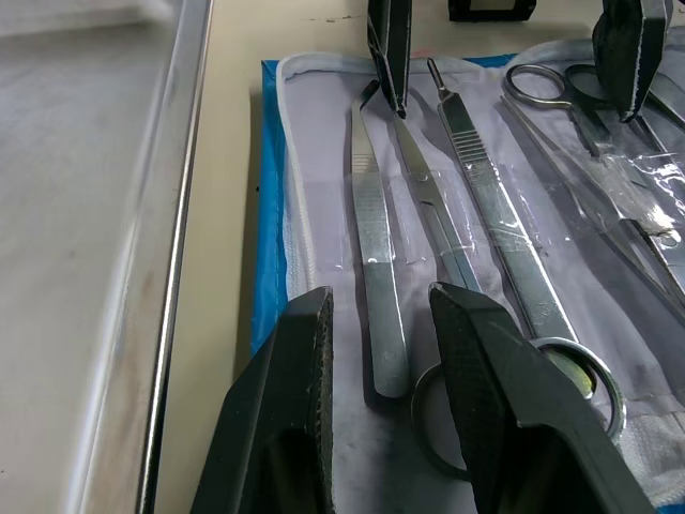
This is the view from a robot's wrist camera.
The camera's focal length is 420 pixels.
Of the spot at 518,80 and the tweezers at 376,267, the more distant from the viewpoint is the spot at 518,80.
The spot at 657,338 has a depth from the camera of 10.0 centimeters.
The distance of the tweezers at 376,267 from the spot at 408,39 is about 8.5 centimeters.
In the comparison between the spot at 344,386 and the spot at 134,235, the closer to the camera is the spot at 344,386.
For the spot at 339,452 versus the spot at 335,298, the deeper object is the spot at 335,298.
